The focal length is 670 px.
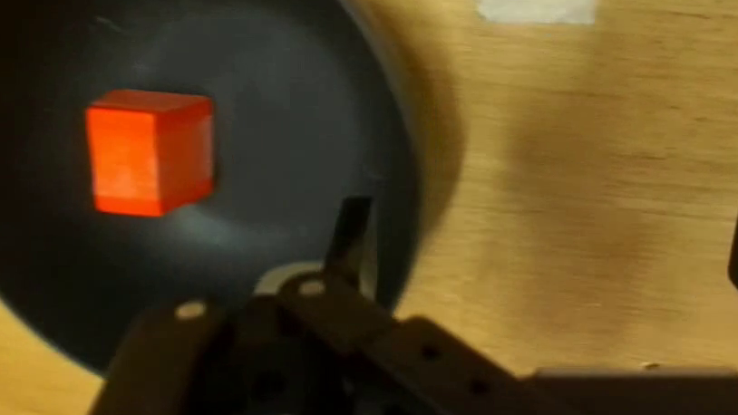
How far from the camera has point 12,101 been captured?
26.5 centimetres

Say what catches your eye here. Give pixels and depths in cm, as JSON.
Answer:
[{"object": "black bowl", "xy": [280, 72], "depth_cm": 25.8}, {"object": "red block", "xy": [150, 154], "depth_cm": 24.9}]

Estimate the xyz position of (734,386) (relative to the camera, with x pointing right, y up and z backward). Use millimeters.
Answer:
(51, -25, -90)

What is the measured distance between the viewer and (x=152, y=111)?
0.816 feet

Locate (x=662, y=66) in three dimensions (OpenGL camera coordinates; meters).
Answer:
(0.099, 0.048, -0.214)

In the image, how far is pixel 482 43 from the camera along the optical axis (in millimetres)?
231

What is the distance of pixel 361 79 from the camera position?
0.244 metres

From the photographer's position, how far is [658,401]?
8.8cm

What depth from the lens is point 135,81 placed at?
10.85 inches

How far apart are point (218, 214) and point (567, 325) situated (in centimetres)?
15.1

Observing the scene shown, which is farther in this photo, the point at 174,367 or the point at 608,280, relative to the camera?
the point at 608,280

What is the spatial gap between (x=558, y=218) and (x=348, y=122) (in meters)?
0.088

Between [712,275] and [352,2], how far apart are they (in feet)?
0.536

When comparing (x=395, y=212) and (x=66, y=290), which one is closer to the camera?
(x=395, y=212)

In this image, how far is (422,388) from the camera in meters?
0.084

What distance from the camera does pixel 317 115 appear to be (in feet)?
0.851

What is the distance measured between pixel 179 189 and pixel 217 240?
0.117 ft
